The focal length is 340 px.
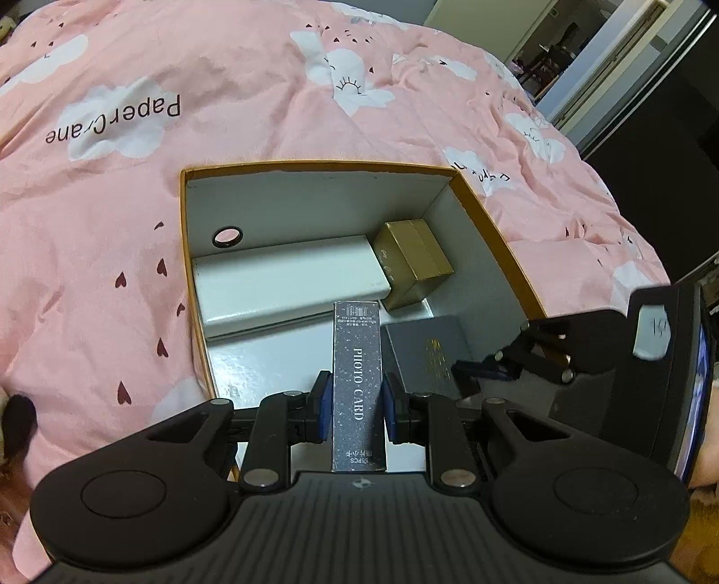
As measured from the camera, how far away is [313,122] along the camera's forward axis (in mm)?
334

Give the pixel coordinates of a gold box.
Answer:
(414, 260)

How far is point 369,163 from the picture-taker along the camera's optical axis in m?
0.220

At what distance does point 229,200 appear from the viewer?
7.74 inches

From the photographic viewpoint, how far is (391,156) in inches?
14.11

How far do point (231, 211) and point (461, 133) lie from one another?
462 mm

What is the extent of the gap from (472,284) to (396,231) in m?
0.078

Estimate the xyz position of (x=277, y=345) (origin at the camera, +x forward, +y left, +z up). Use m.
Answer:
(0.252, 0.064, -0.035)

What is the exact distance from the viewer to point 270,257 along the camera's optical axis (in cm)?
25.7

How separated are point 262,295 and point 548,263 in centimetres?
28.4

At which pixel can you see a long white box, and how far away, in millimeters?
[287, 279], 255 millimeters

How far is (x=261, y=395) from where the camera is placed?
0.756 feet

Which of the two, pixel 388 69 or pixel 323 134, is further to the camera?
pixel 388 69

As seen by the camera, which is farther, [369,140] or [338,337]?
[369,140]

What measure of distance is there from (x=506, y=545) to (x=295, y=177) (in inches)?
8.38

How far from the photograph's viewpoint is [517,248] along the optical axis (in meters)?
0.350

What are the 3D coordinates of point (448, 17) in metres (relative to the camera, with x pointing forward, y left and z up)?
(1.411, -0.519, 1.671)

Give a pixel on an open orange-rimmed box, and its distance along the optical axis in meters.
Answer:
(314, 163), 0.200 meters

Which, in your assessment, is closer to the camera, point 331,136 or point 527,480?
point 527,480

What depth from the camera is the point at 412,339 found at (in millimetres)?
266
